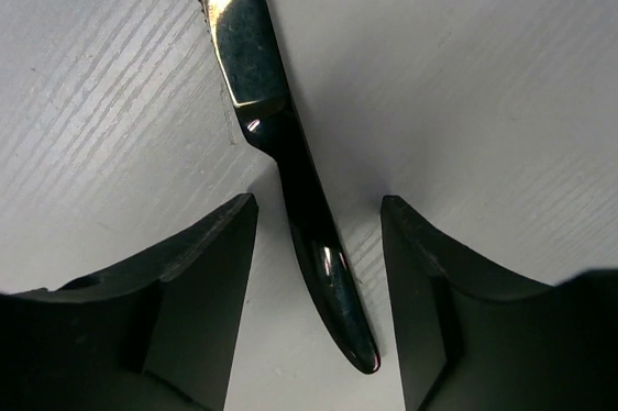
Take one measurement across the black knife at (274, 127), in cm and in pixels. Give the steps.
Actual size ≈ 1.8 cm
Edges: (245, 136), (298, 120)
Size in pixels = √((298 − 245)² + (136 − 120)²) = 55 px
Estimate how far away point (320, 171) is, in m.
0.14
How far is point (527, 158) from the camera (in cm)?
14.3
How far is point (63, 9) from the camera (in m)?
0.13
